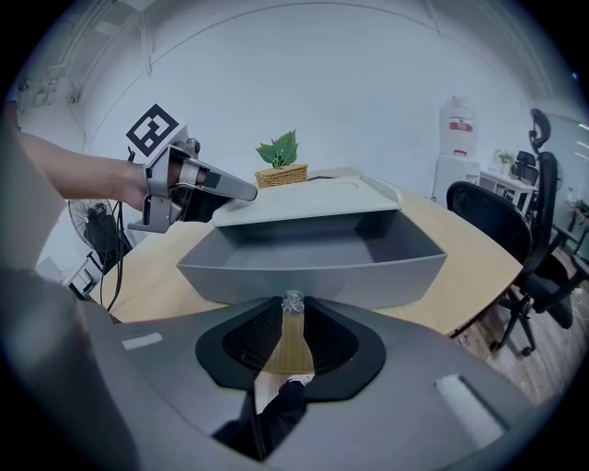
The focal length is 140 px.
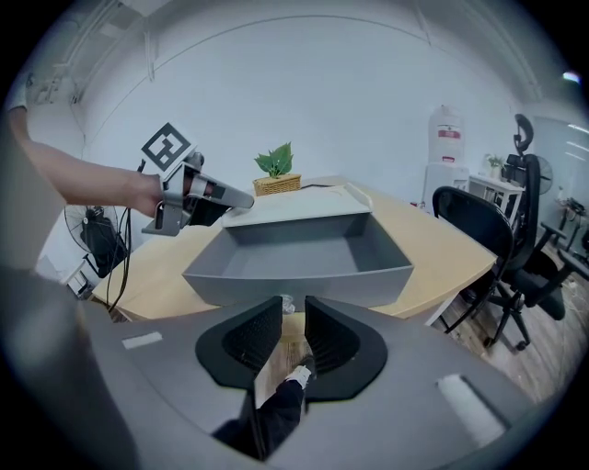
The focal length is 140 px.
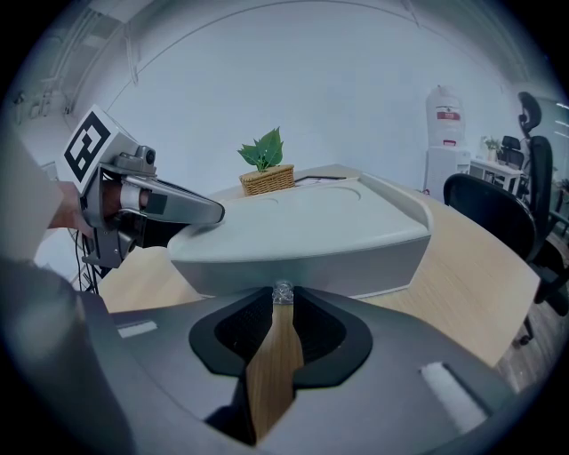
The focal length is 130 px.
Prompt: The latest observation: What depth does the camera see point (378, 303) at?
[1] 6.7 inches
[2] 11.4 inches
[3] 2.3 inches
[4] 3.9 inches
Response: [4]

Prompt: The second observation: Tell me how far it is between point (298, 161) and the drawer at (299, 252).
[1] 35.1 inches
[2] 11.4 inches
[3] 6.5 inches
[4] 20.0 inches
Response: [1]

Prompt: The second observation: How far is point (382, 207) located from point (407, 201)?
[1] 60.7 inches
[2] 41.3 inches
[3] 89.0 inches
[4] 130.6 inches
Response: [2]

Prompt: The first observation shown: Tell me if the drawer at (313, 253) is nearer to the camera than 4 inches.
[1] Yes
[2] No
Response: [2]

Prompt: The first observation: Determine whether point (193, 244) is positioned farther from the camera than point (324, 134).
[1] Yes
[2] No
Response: [2]

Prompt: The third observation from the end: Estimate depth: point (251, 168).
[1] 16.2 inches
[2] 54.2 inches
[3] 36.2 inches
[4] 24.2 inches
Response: [3]

